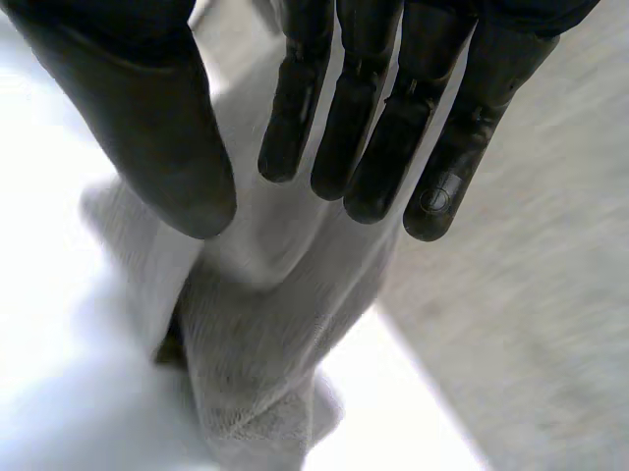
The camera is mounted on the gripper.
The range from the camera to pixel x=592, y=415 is 48 centimeters.
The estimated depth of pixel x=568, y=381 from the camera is 50 centimeters.
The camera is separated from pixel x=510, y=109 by 54 centimeters.
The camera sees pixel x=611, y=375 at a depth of 47 centimeters.
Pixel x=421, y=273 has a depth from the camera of 60 centimeters.
